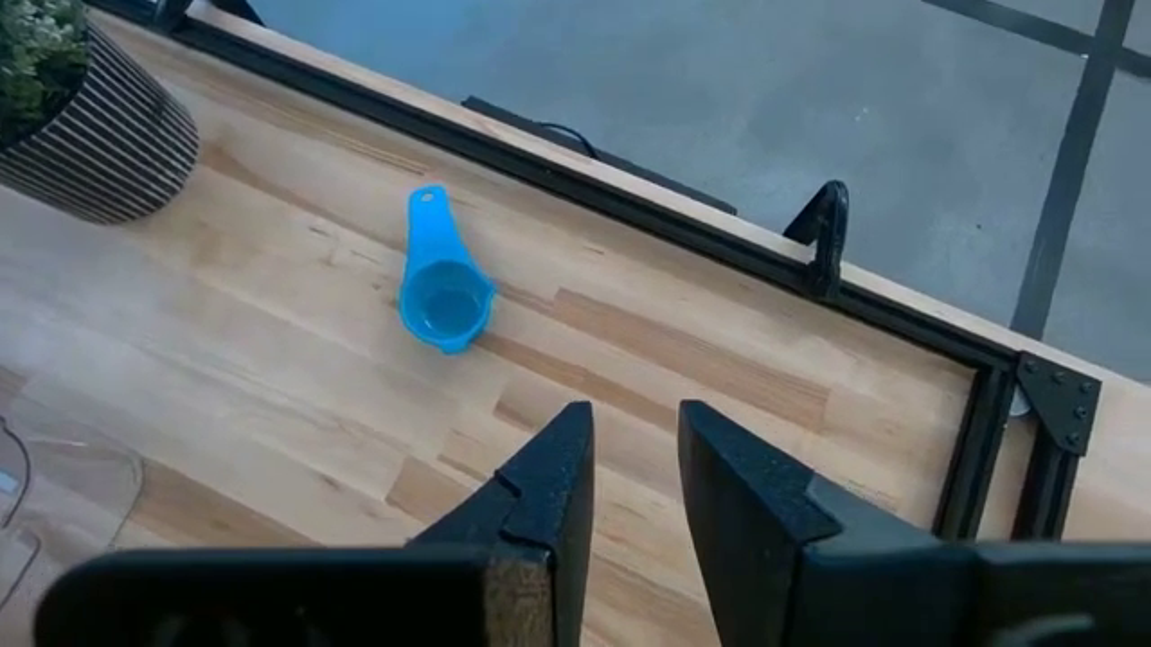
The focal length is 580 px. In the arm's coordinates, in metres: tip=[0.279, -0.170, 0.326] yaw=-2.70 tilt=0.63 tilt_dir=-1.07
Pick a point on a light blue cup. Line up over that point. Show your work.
Light blue cup: at (445, 288)
Where the gripper would land: (621, 469)
Error right in the picture ~ -0.132 m
Error up in the picture ~ 0.133 m
Picture right, in the arm's axes = (cos(yaw), sin(yaw)) = (cos(-2.70), sin(-2.70)) = (-0.904, -0.427)
Picture up, in the arm's axes = (-sin(yaw), cos(yaw)) = (0.427, -0.904)
Move = error right * picture right + error up * picture up = -0.132 * (-0.904, -0.427) + 0.133 * (0.427, -0.904) = (0.176, -0.064) m
Target = tip + move = (0.279, -0.170) + (0.176, -0.064) = (0.455, -0.234) m
Distance to move = sqrt(0.176**2 + (-0.064)**2) = 0.187 m
Already lined up (within 0.02 m)? 0.187 >= 0.02, so no
